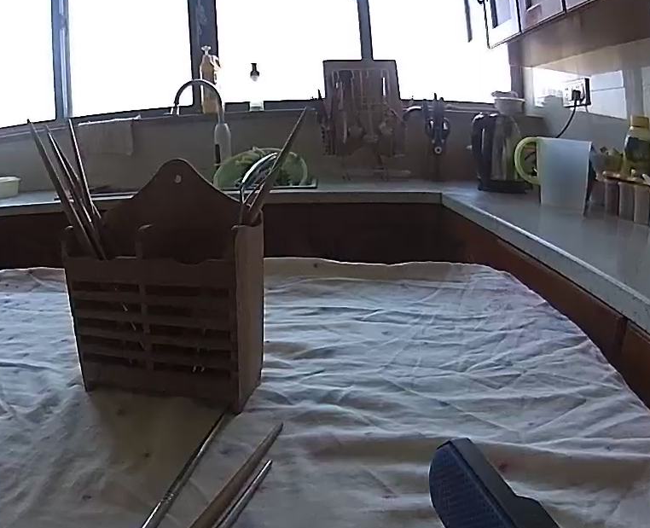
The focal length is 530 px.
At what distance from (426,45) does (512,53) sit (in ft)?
1.256

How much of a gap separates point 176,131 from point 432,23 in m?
1.158

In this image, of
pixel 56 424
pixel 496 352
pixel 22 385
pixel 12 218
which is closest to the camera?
pixel 56 424

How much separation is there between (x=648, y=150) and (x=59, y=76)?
7.375 ft

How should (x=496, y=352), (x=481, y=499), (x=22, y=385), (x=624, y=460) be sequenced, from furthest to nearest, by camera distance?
(x=496, y=352)
(x=22, y=385)
(x=624, y=460)
(x=481, y=499)

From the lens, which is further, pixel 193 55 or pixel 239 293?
pixel 193 55

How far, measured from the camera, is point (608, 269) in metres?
0.599

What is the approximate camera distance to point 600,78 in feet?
4.649

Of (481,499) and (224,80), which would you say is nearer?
(481,499)

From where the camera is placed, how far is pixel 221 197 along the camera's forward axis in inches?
16.31

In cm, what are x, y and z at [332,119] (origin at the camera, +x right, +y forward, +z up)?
(3.6, 174.6, 48.6)

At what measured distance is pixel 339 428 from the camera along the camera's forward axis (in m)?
0.361

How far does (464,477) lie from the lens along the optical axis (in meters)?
0.099

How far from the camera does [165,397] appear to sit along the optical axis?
0.392m

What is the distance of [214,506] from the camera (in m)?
0.269

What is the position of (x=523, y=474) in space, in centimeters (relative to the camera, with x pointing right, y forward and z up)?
(13.2, 29.9, -12.8)

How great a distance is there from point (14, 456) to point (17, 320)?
1.049ft

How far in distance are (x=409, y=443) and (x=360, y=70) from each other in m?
1.707

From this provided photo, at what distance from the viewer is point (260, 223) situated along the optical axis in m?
0.410

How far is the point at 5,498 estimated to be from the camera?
24.9 cm

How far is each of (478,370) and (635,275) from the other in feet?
0.961

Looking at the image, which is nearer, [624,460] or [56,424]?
[624,460]

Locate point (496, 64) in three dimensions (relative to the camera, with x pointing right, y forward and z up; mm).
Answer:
(763, 2047, 834)
